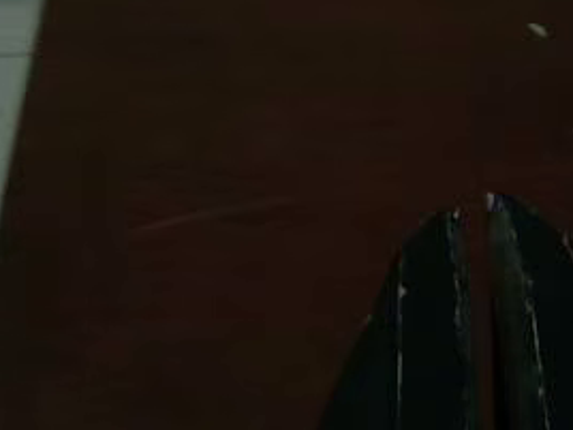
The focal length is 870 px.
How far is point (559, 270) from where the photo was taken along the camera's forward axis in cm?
8.7

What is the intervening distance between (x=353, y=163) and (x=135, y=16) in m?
0.081

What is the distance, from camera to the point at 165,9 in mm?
250

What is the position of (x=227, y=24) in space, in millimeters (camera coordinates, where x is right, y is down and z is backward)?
(-16, -54, -244)

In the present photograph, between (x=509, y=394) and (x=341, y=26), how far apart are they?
17.6 cm

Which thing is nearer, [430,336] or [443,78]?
[430,336]

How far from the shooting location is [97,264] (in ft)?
0.700

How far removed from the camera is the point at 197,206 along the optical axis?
0.217m

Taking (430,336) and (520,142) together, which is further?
(520,142)

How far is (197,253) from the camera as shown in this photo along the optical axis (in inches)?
8.30

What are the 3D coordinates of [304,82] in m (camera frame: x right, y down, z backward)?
(0.005, -0.036, -0.231)

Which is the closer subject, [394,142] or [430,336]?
[430,336]

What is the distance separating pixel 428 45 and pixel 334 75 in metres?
0.027

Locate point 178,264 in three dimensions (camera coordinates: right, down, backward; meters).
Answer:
(-0.024, 0.011, -0.210)

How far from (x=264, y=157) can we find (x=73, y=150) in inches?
1.92

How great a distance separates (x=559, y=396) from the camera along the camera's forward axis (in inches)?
2.95

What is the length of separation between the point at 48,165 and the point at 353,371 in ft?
0.529

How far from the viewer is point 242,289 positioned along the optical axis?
0.204 meters

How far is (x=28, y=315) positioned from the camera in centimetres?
21.0

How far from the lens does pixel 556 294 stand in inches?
3.30

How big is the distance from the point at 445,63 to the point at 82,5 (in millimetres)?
106
